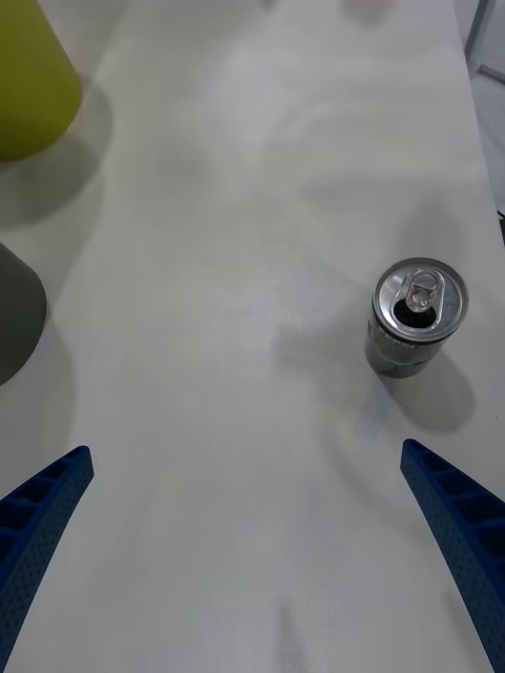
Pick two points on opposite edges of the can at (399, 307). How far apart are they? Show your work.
True span ≈ 5.0 cm
Endpoints: (375, 288), (443, 343)
Span in the image = sqrt((443 - 375)^2 + (343 - 288)^2) = 87 px
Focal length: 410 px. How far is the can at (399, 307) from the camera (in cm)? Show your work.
Distance from the camera = focal length * true span / span in the image = 410 * 5.0 / 87 = 23.6 cm
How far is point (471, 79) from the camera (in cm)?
128.2
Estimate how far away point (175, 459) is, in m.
0.343
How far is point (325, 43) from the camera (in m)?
0.445
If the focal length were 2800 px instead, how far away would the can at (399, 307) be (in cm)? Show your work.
Distance from the camera = focal length * true span / span in the image = 2800 * 5.0 / 87 = 160.9 cm
